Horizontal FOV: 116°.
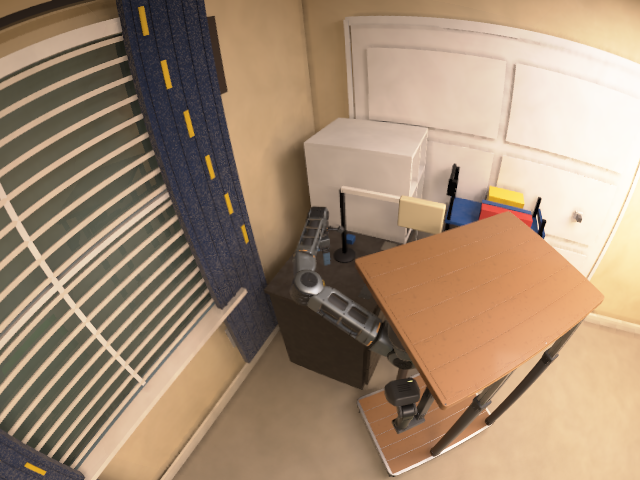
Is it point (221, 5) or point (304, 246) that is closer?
point (304, 246)

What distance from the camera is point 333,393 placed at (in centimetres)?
202.0

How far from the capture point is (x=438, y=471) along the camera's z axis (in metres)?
1.490

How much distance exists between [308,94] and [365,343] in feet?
6.127

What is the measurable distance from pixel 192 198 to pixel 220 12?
0.957 meters

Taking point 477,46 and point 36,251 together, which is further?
point 477,46

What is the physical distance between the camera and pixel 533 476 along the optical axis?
1.294m

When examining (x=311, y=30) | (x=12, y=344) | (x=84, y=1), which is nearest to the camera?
(x=84, y=1)

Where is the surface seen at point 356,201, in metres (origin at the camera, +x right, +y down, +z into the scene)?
(0.217, -0.228, 1.863)

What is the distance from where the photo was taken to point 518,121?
5.113ft

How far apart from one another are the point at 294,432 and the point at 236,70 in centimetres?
220.4

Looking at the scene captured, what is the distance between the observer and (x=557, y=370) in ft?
6.041

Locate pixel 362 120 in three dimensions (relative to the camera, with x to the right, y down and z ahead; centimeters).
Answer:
(28.7, -80.8, 202.7)

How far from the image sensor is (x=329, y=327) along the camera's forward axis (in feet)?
5.400

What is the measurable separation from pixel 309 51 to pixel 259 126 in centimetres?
75.8

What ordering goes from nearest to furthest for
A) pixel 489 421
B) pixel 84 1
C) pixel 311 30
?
pixel 84 1 → pixel 489 421 → pixel 311 30

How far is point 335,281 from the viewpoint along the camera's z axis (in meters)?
1.696

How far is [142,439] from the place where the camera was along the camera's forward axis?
53.54 inches

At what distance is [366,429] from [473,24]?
2.502 meters

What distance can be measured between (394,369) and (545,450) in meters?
1.294

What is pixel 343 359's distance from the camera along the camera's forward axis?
5.922ft

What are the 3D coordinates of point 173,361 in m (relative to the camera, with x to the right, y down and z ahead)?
(-0.707, 0.587, 1.342)

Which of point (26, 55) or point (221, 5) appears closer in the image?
point (26, 55)
